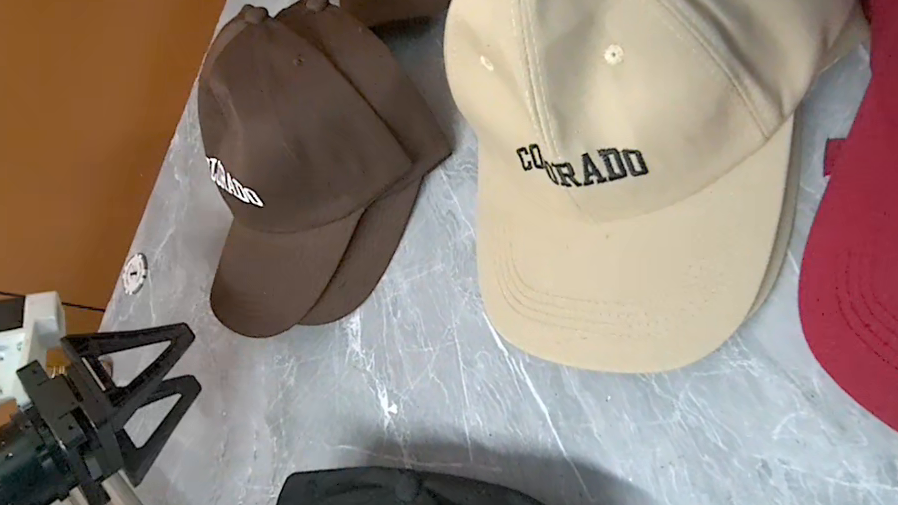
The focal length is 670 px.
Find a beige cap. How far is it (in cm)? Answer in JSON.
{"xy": [651, 14], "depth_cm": 30.0}
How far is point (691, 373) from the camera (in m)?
0.354
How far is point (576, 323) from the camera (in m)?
0.369
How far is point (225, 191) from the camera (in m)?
0.460
